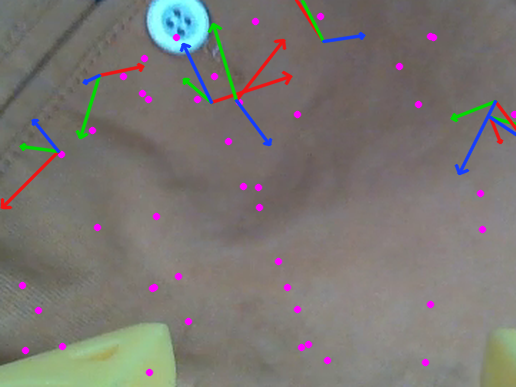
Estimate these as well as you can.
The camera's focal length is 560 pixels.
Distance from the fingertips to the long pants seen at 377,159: 0.083 m.
